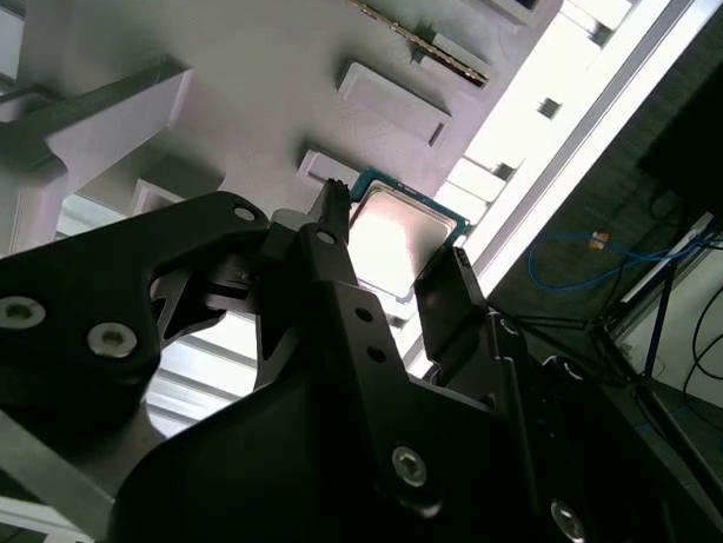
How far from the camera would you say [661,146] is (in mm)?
1105

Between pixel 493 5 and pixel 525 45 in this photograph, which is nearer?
pixel 493 5

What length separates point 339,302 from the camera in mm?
88

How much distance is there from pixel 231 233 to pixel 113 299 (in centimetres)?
3.3

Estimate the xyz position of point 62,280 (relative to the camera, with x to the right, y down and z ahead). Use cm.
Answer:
(-4.6, 0.1, 7.0)

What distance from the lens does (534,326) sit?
1335mm

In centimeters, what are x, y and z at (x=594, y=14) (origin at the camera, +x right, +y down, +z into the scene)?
(11.3, -12.4, 22.3)

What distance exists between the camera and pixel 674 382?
1.353 metres

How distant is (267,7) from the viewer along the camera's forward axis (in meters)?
0.212

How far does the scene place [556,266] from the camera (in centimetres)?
129.1

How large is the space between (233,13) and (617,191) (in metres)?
1.196

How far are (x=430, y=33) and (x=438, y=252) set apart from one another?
12.8 centimetres

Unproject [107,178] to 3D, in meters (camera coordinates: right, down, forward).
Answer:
(-0.142, -0.052, 0.257)

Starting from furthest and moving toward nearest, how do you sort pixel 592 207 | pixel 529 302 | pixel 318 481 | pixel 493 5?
pixel 529 302, pixel 592 207, pixel 493 5, pixel 318 481

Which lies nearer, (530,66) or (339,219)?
(339,219)

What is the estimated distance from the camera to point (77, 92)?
231 millimetres

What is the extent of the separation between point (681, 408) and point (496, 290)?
78.1 cm

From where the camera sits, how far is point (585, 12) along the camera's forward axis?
0.223 meters

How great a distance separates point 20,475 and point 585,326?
1.343 m

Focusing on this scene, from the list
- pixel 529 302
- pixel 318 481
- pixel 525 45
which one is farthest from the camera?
pixel 529 302

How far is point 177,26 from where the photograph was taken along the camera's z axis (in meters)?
0.216

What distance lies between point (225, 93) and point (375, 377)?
0.202 meters

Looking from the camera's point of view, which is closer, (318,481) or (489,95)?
(318,481)
